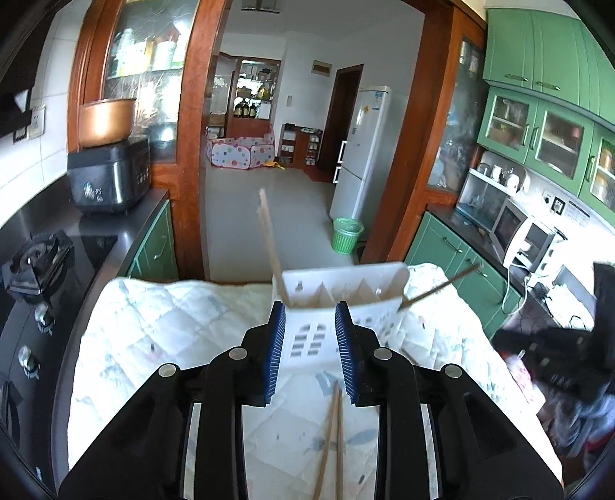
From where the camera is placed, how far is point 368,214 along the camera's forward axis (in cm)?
213.0

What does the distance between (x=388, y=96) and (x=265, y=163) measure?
8.950 ft

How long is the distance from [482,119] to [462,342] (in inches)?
53.72

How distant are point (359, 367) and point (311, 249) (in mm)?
1998

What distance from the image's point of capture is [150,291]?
1.182ft

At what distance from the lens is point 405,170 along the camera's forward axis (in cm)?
126.5

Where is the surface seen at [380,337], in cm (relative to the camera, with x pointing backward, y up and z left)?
(-32.6, -13.2, -10.5)

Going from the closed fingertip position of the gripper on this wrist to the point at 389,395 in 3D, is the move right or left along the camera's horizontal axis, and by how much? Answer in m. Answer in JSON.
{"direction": "right", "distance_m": 0.023}

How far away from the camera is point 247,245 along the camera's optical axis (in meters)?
1.942

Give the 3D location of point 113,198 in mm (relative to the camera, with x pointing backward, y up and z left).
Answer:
(-537, 157, 611)

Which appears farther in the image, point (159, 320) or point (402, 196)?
point (402, 196)

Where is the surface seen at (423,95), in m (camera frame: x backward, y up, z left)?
(-1.020, 0.865, -0.644)

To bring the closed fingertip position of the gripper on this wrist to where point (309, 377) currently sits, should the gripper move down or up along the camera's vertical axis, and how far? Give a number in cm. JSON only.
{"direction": "down", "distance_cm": 15.0}

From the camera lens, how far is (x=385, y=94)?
151.7 cm

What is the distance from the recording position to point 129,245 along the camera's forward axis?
0.487 m

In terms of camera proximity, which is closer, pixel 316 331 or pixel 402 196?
pixel 316 331

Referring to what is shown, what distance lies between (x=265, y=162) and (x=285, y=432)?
4091 millimetres

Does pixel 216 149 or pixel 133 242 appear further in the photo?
pixel 216 149

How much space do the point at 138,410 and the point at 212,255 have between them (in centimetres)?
182.9

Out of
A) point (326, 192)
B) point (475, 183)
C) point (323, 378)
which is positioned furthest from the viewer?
point (326, 192)

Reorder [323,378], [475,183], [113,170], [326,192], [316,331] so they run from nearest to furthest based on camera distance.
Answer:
[316,331] < [323,378] < [113,170] < [475,183] < [326,192]

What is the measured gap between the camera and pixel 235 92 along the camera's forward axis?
147.85 inches

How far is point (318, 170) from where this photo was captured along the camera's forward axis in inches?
163.03

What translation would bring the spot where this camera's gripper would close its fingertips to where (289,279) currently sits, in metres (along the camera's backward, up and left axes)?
(-0.146, -0.002, 0.024)

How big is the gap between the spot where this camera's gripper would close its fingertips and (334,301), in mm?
180

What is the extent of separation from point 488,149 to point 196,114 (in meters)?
1.565

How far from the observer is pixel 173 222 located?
92.5cm
